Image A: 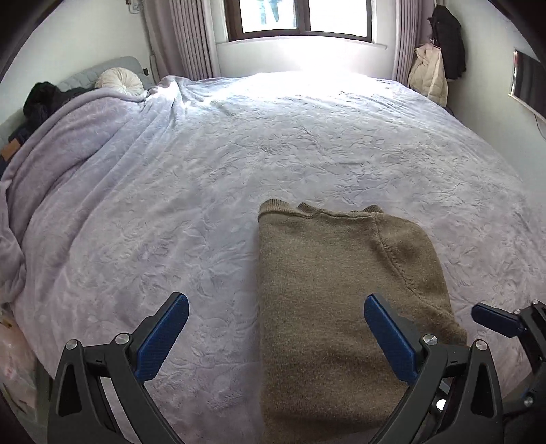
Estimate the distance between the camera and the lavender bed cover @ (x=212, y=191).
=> 37.7 cm
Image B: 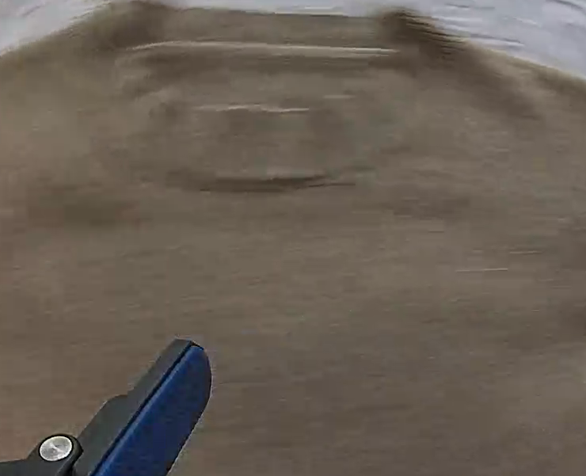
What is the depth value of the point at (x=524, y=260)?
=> 14.5 cm
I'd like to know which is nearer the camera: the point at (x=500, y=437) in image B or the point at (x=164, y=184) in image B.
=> the point at (x=500, y=437) in image B
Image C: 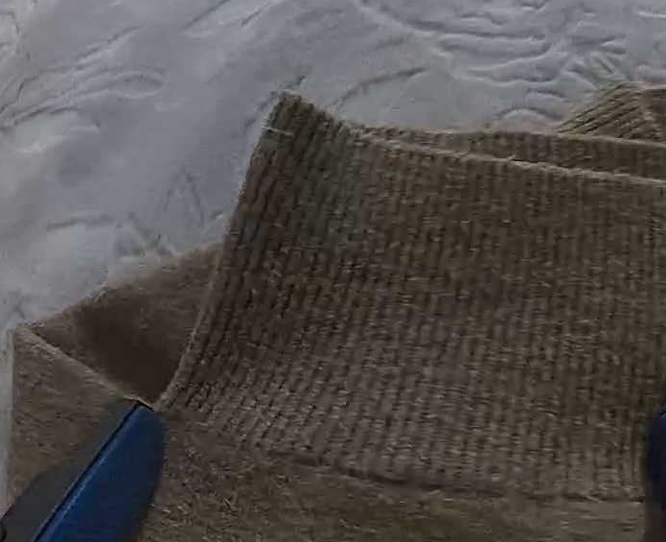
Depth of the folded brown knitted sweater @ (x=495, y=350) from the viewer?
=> 10.8 cm
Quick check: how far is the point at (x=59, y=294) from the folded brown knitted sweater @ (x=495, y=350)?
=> 10.7 cm
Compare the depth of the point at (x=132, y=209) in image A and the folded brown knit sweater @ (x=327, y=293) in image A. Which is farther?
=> the point at (x=132, y=209) in image A
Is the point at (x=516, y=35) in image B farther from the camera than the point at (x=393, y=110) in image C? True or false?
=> true
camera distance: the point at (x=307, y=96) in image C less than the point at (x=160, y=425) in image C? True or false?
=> false
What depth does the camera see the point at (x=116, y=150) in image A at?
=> 51.6 cm
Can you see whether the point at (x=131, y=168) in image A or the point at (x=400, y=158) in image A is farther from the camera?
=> the point at (x=131, y=168) in image A
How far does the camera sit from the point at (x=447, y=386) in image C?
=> 10.7 cm
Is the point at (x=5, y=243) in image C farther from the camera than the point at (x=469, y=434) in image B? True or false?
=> true
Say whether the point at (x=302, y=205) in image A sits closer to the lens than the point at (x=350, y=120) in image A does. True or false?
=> true
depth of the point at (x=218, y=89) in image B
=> 17.7 cm
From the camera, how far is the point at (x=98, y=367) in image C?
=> 12.1 cm
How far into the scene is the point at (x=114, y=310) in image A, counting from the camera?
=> 22.0 cm
